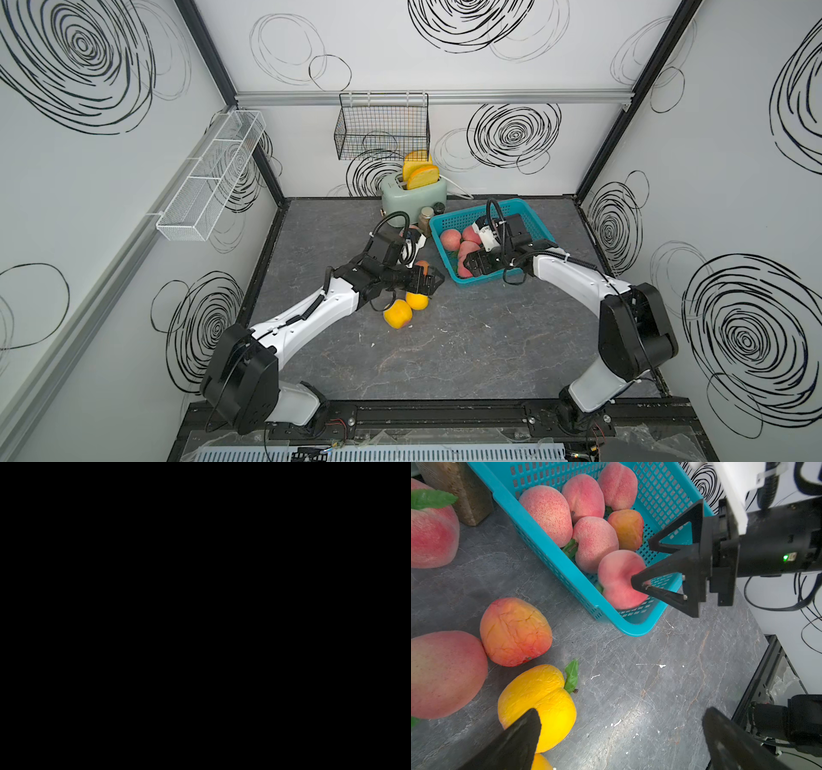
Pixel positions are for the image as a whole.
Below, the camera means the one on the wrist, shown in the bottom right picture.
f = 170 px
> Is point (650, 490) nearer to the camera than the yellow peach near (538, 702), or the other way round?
yellow peach near (538, 702)
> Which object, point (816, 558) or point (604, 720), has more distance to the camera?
point (604, 720)
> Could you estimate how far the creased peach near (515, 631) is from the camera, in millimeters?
179
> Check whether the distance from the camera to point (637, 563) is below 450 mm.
yes
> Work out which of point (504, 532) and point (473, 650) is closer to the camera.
point (473, 650)
